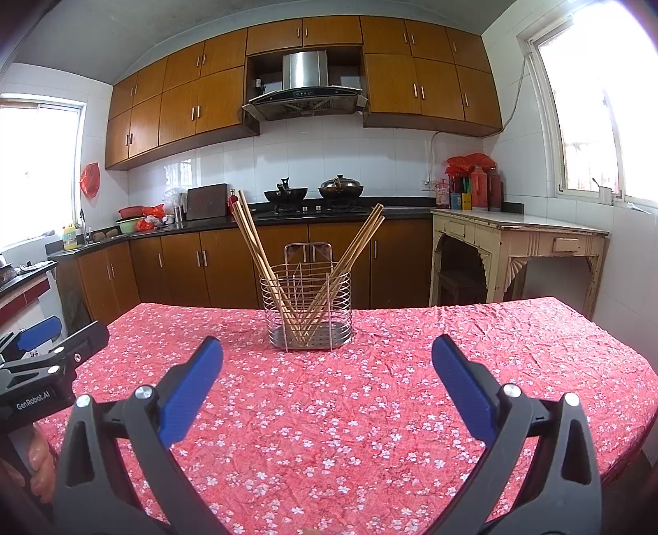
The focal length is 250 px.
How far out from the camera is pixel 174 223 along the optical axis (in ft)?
6.246

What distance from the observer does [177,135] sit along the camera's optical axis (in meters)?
1.532

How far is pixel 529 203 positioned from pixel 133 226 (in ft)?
10.585

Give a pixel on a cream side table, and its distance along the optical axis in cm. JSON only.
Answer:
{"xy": [514, 243], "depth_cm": 69.6}

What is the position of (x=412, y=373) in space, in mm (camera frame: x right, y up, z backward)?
(124, -153, -334)

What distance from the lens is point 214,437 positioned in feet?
0.728

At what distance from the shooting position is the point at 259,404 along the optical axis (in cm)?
28.4

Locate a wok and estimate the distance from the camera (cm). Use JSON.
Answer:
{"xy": [286, 194], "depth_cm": 160.8}

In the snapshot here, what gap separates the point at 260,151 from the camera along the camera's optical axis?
6.273 feet

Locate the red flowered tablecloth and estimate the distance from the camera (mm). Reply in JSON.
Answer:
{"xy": [370, 403], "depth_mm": 283}

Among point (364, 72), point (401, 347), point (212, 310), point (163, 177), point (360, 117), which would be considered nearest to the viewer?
point (401, 347)

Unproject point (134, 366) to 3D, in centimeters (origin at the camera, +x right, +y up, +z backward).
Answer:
(-34.4, -17.2, -32.5)

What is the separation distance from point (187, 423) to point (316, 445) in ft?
0.694

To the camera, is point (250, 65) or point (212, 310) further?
point (250, 65)

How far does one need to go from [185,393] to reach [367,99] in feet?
6.229

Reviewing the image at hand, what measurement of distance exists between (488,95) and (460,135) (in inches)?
19.55

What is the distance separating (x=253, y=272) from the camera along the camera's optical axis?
1.603 meters

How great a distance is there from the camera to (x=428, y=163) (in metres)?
1.888

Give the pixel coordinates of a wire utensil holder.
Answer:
(306, 313)

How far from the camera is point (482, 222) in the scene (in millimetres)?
809

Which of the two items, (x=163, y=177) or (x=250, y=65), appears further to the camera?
(x=163, y=177)
